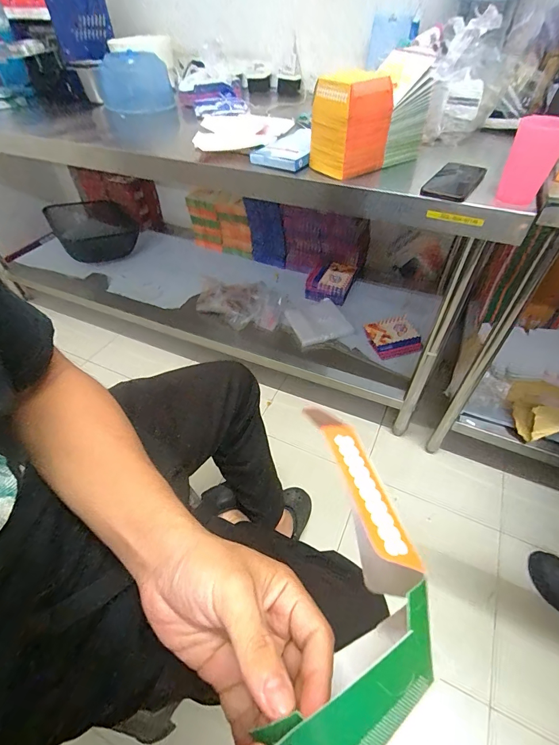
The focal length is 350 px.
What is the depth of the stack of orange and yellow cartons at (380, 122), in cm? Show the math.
Edge pixels: (394, 49), (393, 166)
True size ≈ 23.5 cm
Size in the image = sqrt((394 - 393)^2 + (166 - 49)^2) = 117 px
Distance = focal length * true size / size in the image = 350 * 23.5 / 117 = 70.3 cm
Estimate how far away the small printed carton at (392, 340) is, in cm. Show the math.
Edge pixels: (370, 344), (418, 331)
True size ≈ 17.9 cm
Size in the image = sqrt((418 - 370)^2 + (344 - 331)^2) = 50 px
Distance = focal length * true size / size in the image = 350 * 17.9 / 50 = 125.3 cm
